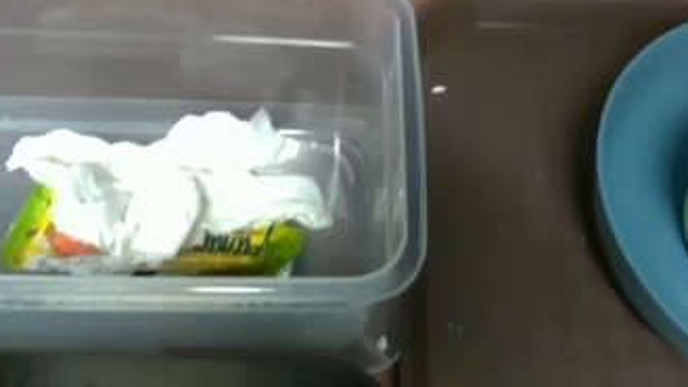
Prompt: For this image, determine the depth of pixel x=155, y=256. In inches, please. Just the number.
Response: 10.9

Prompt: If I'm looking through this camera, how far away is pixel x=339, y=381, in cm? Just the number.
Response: 28.8

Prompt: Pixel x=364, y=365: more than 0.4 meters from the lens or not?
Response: No

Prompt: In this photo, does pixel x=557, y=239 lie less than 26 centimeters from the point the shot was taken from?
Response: No

